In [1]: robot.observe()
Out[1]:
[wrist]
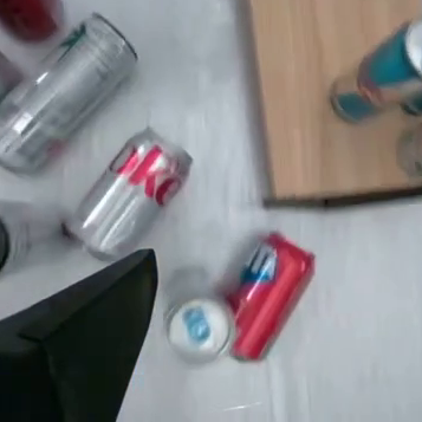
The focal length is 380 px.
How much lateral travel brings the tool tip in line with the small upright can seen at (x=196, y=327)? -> Something like 5.4cm to the left.
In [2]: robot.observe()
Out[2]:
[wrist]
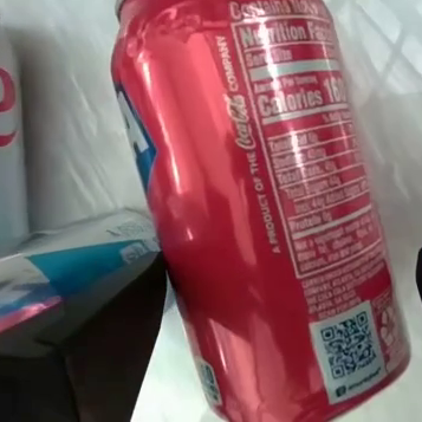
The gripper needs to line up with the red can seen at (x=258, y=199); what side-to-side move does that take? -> 1.0cm to the left to line up with the red can seen at (x=258, y=199).
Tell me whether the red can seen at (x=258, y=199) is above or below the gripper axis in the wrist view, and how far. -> Should be 2.7cm up.
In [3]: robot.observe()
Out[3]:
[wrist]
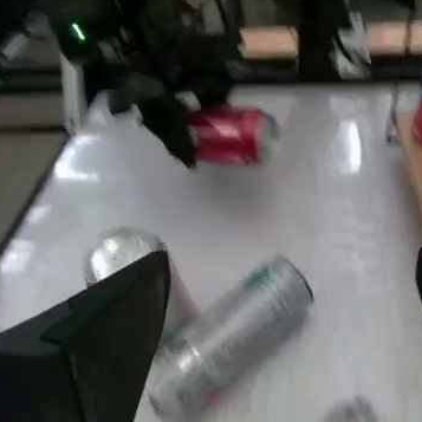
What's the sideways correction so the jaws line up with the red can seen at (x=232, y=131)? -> Probably 3.2cm to the left.
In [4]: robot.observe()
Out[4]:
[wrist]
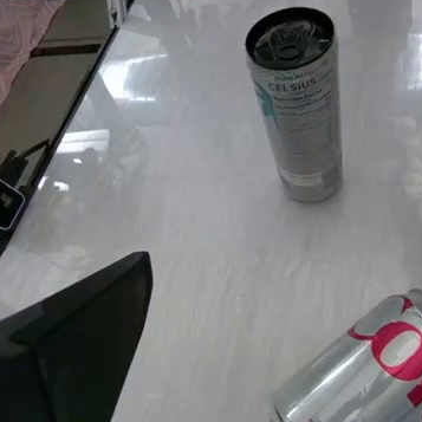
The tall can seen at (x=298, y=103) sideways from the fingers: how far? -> I'd say 1.7cm to the right.
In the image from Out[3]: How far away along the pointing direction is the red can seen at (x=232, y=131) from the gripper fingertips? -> I'd say 25.6cm.
